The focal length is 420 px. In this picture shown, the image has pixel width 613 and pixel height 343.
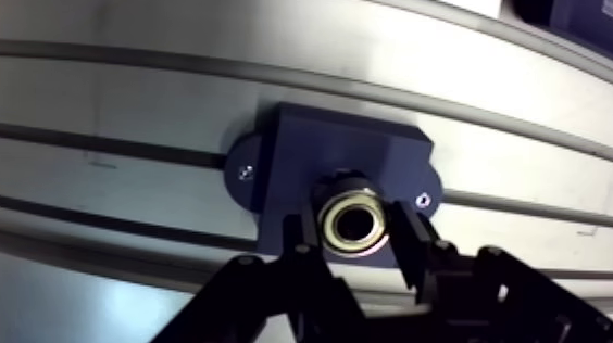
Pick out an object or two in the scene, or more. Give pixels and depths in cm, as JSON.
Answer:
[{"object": "housing", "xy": [328, 149], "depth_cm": 19.2}, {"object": "bearing", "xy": [353, 219], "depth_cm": 18.1}]

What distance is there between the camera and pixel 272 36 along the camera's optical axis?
192mm

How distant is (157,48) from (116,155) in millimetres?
64

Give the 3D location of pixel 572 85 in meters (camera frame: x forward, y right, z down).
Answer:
(0.211, 0.161, -0.052)

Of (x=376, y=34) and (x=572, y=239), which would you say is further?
(x=572, y=239)

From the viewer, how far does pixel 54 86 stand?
19.1cm

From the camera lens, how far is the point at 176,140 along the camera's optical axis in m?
0.209

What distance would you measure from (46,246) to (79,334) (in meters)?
0.071

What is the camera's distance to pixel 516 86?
210 mm

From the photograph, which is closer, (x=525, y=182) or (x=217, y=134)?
(x=217, y=134)

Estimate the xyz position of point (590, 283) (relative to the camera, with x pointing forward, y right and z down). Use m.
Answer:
(0.284, 0.242, 0.093)

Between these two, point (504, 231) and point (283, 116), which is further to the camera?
point (504, 231)

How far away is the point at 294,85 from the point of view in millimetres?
206

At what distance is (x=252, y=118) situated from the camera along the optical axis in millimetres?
209

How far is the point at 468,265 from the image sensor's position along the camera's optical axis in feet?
0.420

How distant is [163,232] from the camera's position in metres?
0.236

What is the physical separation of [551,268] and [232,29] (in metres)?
0.273

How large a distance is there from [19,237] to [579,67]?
1.230 feet
